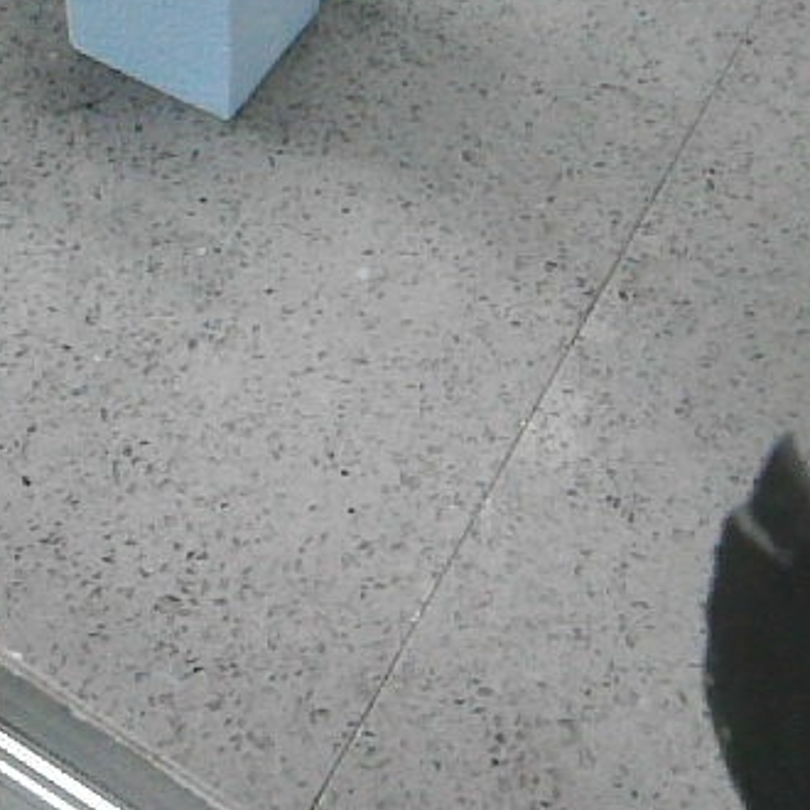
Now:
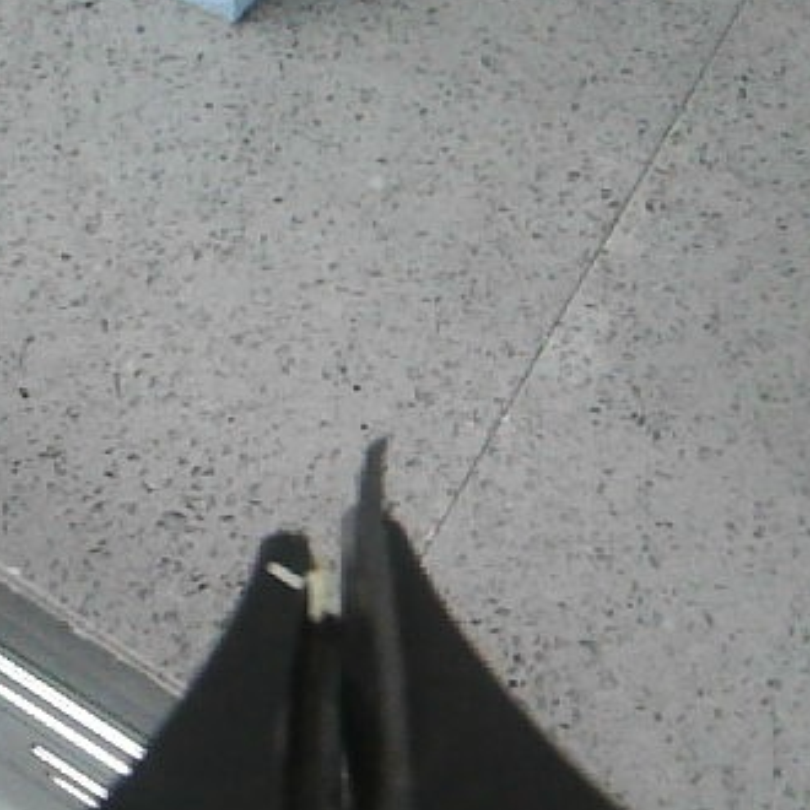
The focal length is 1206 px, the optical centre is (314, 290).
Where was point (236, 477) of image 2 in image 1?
[229, 561]
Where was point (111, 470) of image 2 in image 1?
[109, 555]
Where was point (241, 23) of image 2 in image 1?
[235, 121]
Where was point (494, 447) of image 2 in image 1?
[476, 530]
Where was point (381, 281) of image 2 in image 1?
[367, 368]
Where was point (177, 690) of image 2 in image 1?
[172, 771]
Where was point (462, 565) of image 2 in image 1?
[446, 646]
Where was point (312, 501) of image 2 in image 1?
[302, 585]
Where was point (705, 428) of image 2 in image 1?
[678, 510]
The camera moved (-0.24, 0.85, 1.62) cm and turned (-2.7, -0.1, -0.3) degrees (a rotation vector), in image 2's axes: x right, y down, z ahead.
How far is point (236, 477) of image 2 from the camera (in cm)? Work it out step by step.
In image 1: (229, 561)
Lens distortion: small
With the camera's turn undone = (229, 561) rotated by (2.7, 0.1, 0.3) degrees = (231, 501)
Disparity in y = 501 - 477 = 24 px
Pixels from centre = 501 - 290 = 211 px
Depth = (focal length * move down - pixels from centre * move ahead) / disparity = (1206 * 0.85 - 211 * 1.62) / 24 = (1025.1 - 341.82) / 24 = 683.28 / 24 = 28.5 cm
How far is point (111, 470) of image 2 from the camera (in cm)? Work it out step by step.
In image 1: (109, 555)
Lens distortion: small
With the camera's turn undone = (109, 555) rotated by (2.7, 0.1, 0.3) degrees = (112, 495)
Disparity in y = 495 - 470 = 25 px
Pixels from centre = 495 - 290 = 205 px
Depth = (focal length * move down - pixels from centre * move ahead) / disparity = (1206 * 0.85 - 205 * 1.62) / 25 = (1025.1 - 332.1) / 25 = 693 / 25 = 27.7 cm
